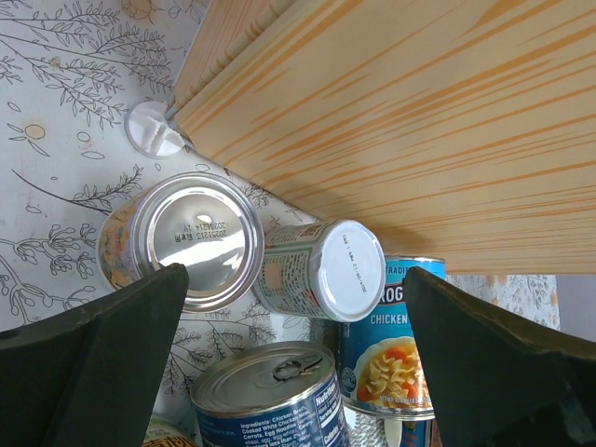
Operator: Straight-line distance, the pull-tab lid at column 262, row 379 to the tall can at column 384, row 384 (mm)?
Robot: Roughly 89 millimeters
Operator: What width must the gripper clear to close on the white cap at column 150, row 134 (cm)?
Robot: Roughly 2.5 centimeters
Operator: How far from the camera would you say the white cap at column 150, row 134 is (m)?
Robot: Roughly 0.214 meters
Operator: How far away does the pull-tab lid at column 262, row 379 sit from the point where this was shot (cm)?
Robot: Roughly 21.5 centimeters
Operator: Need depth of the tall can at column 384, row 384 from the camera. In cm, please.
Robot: Roughly 24.9 centimeters
